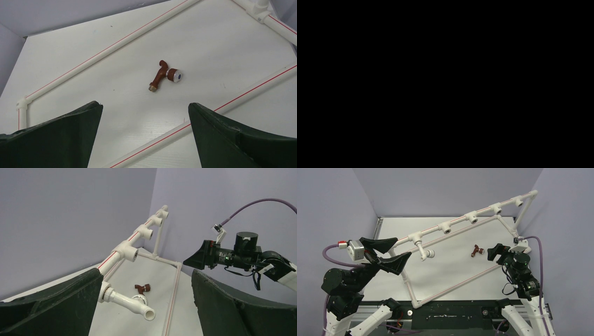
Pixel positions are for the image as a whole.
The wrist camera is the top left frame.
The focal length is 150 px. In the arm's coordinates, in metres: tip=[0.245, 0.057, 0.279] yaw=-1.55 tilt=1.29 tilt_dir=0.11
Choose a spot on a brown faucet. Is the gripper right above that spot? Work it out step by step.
Brown faucet: at (163, 75)
Where the gripper would land: (178, 131)
Error right in the picture ≈ -0.033 m
Error up in the picture ≈ 0.162 m
Picture right, in the arm's axes = (cos(yaw), sin(yaw)) = (cos(-1.55), sin(-1.55)) = (0.021, -1.000)
Picture up, in the arm's axes = (-sin(yaw), cos(yaw)) = (1.000, 0.021)
Move = error right · picture right + error up · picture up = -0.033 · (0.021, -1.000) + 0.162 · (1.000, 0.021) = (0.161, 0.036) m
Goal = tip + move = (0.245, 0.057) + (0.161, 0.036) = (0.406, 0.093) m
Length of the move = √(0.161² + 0.036²) = 0.165 m
Lined up (within 0.02 m)? 0.165 ≥ 0.02, so no
